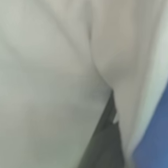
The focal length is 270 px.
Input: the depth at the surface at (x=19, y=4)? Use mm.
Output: ~124 millimetres
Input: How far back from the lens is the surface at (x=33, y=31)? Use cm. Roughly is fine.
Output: ~13 centimetres
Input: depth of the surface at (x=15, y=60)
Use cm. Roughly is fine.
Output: ~13 centimetres
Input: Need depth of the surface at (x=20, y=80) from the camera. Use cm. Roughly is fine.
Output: ~13 centimetres
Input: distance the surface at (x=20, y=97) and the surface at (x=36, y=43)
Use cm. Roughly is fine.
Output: ~3 centimetres
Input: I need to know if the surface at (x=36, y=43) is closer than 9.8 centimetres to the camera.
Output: no
